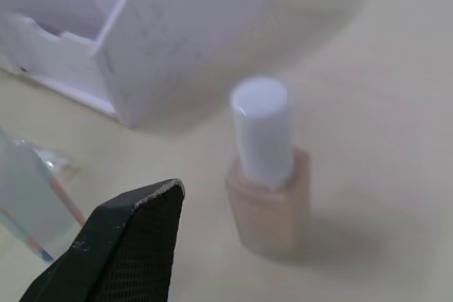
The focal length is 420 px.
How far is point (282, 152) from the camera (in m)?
0.18
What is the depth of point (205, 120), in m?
0.31
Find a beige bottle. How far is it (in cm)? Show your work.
Location: (269, 178)
Endpoints: (231, 167), (309, 167)
Apparent size = 309 - 231 = 78 px
True size ~ 3.7 cm
Depth = focal length * true size / apparent size = 420 * 3.7 / 78 = 19.9 cm
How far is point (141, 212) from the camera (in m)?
0.07
